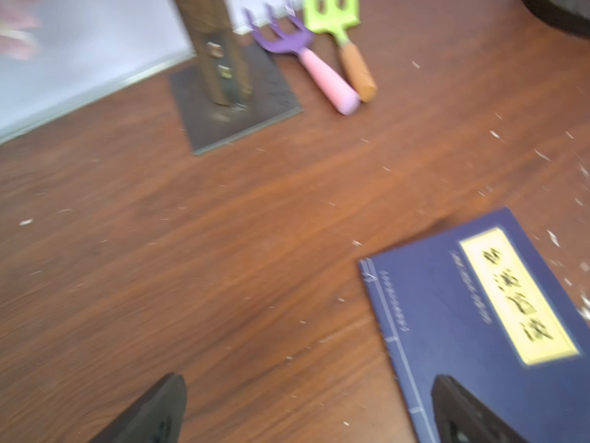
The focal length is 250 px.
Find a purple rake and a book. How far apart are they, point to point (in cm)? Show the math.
Purple rake: pixel (292, 43), depth: about 35.3 cm
Book: pixel (507, 371), depth: about 19.4 cm
Difference across the image: about 38.9 cm
Depth difference = 35.3 - 19.4 = 15.9 cm
Straight-line distance = sqrt(difference across the image^2 + depth difference^2) = sqrt(38.9^2 + 15.9^2) = 42.0 cm
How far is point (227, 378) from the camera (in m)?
0.212
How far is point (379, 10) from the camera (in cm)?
38.5
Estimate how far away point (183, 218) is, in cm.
27.2
